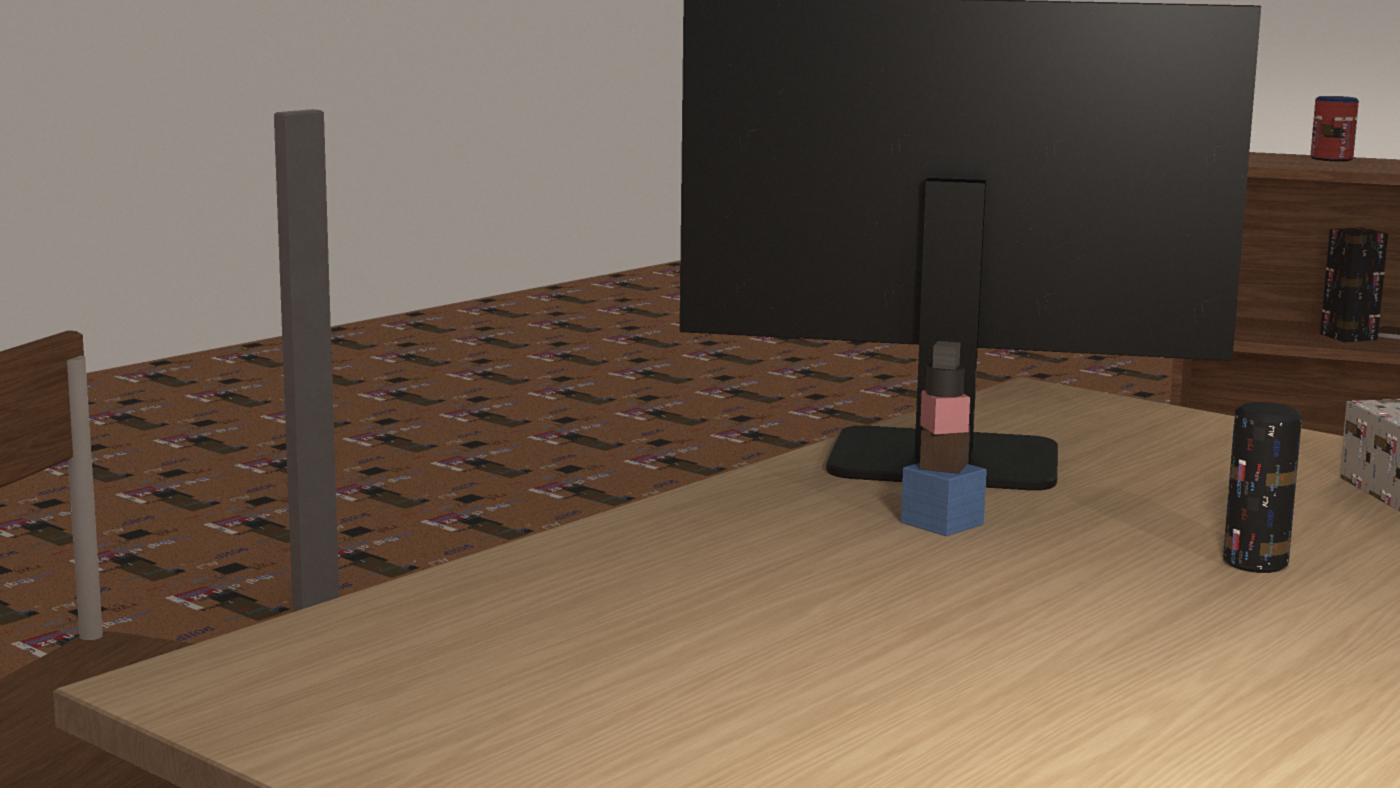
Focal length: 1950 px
From the camera's point of view, is the spot at (x=804, y=342) or the cylinder seen at (x=945, y=381) farther away?
the spot at (x=804, y=342)
What's the camera depth reading for the spot at (x=948, y=458)?
1.70 m
The spot at (x=1154, y=84) is less than 3.9 m from camera, true?
yep
